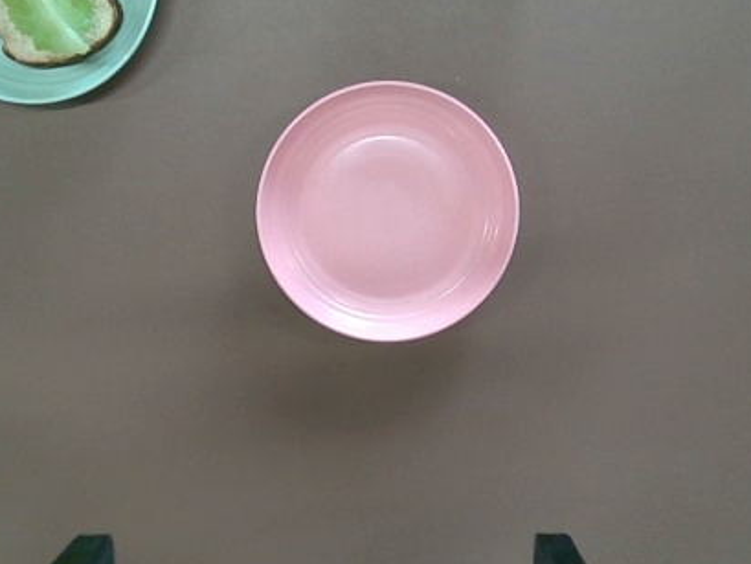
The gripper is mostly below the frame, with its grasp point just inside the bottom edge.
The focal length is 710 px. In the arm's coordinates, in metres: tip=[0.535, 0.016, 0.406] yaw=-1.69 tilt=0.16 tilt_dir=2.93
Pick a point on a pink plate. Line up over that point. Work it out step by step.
Pink plate: pixel (388, 210)
Where the gripper would land: (364, 232)
Offset right in the picture: about 0.018 m
Offset up in the picture: about 0.017 m
Picture right, in the arm's axes = (cos(yaw), sin(yaw)) = (cos(-1.69), sin(-1.69)) = (-0.119, -0.993)
Picture up, in the arm's axes = (-sin(yaw), cos(yaw)) = (0.993, -0.119)
Move = offset right * picture right + offset up * picture up = 0.018 * (-0.119, -0.993) + 0.017 * (0.993, -0.119) = (0.015, -0.020) m
Target = tip + move = (0.535, 0.016) + (0.015, -0.020) = (0.550, -0.004) m
Length of the move = sqrt(0.015^2 + (-0.020)^2) = 0.025 m
Lined up already (within 0.02 m)? 0.025 >= 0.02, so no
